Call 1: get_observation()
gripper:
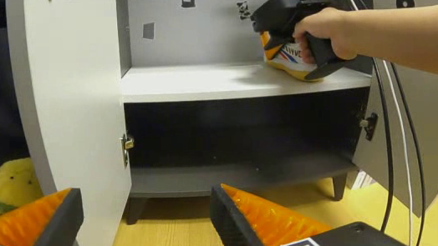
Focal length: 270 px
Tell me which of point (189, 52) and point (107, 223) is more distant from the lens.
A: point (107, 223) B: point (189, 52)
B: point (189, 52)
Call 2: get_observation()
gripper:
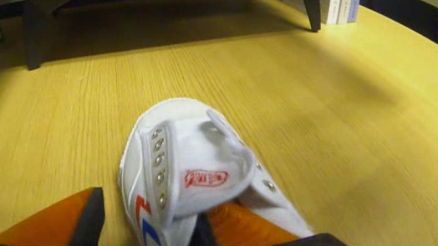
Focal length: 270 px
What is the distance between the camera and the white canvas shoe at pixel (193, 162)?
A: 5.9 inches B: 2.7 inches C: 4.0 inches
A: 5.9 inches
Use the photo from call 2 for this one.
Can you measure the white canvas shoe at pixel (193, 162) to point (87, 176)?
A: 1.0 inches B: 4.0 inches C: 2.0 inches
B: 4.0 inches
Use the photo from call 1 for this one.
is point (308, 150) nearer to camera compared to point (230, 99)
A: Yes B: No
A: Yes
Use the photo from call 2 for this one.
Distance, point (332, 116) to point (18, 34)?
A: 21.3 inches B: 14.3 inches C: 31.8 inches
A: 21.3 inches
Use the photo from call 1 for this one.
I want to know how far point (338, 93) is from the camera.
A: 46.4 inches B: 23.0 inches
B: 23.0 inches
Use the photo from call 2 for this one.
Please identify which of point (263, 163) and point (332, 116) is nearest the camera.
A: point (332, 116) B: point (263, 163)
B: point (263, 163)
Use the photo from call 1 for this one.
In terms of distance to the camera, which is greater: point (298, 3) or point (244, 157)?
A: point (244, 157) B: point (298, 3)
A: point (244, 157)
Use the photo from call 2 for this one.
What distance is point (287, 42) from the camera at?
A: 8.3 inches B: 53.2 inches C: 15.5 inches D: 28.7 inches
C: 15.5 inches
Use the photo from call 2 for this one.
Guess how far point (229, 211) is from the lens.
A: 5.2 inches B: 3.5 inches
A: 5.2 inches
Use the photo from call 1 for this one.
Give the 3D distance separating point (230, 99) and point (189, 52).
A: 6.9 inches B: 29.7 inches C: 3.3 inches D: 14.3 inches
A: 6.9 inches
